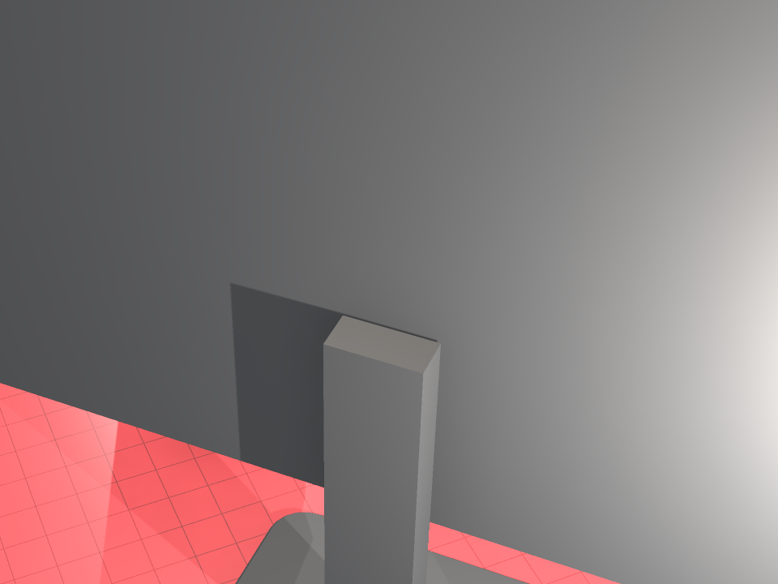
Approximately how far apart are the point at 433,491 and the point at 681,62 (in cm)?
31.6

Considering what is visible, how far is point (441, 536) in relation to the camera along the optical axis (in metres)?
1.013

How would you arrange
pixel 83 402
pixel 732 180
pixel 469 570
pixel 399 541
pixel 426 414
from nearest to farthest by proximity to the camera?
pixel 732 180, pixel 426 414, pixel 399 541, pixel 83 402, pixel 469 570

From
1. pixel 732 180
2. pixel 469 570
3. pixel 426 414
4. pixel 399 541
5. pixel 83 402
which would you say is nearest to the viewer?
pixel 732 180

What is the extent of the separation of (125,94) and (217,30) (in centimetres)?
7.4

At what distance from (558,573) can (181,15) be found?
0.491 m

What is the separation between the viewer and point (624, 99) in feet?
2.042

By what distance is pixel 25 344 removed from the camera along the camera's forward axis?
34.78 inches

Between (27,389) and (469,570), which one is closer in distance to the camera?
(27,389)

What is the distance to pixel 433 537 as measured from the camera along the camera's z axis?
3.322 feet

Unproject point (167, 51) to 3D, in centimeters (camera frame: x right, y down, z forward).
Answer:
(-10.7, -11.6, 70.5)

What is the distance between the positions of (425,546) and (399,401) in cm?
13.1

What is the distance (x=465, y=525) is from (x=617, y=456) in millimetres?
117

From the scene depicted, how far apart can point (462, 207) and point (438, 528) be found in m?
0.387

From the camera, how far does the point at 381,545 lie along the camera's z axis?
2.699ft

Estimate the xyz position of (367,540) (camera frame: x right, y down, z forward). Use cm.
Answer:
(-1.2, 14.1, 82.5)

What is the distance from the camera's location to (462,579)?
0.972 m

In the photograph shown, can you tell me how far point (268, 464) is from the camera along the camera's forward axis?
861 mm

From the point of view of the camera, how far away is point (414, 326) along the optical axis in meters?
0.749

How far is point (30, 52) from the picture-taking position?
0.740m

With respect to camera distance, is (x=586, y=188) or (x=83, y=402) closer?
(x=586, y=188)

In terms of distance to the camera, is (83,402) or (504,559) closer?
(83,402)

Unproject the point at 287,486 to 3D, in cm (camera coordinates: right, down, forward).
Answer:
(-7.3, 14.0, 104.6)
